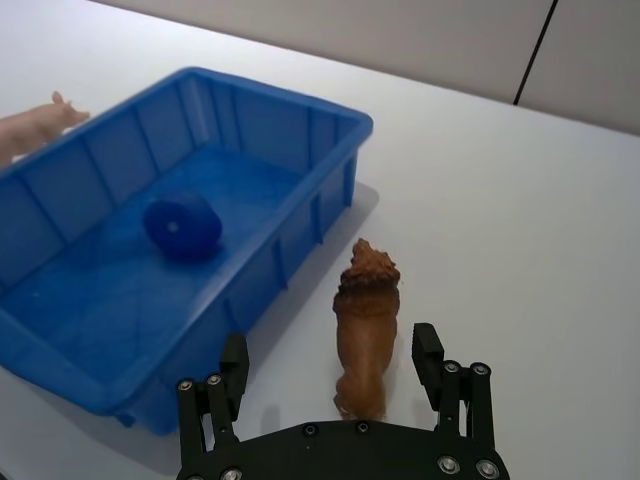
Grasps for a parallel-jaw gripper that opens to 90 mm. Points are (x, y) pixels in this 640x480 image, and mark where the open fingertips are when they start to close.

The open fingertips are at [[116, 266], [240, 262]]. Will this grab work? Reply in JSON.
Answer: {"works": false, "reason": "misses"}

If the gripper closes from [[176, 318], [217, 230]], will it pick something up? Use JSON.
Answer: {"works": false, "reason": "finger_hits_object"}

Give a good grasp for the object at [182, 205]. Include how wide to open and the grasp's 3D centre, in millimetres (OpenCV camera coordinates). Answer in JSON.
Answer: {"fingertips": [[156, 262], [215, 203]], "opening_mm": 65, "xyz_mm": [-92, -7, 279]}

